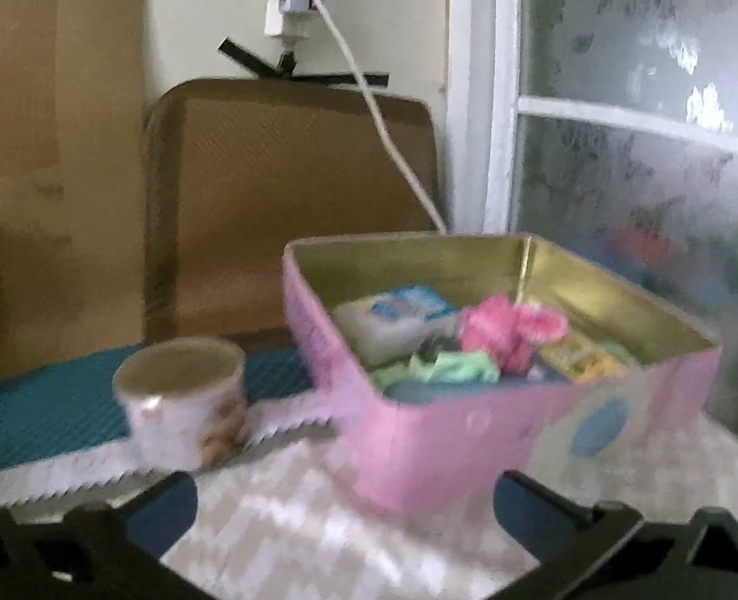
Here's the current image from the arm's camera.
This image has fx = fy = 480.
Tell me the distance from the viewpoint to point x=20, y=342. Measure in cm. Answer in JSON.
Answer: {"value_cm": 40.6}
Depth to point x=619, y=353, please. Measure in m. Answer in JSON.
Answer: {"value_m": 0.407}
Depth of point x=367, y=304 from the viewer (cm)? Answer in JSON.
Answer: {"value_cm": 41.2}
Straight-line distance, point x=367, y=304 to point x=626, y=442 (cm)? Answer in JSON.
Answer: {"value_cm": 23.9}
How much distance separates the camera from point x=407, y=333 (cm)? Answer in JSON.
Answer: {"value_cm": 38.6}
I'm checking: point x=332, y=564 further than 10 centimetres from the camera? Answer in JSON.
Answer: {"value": true}
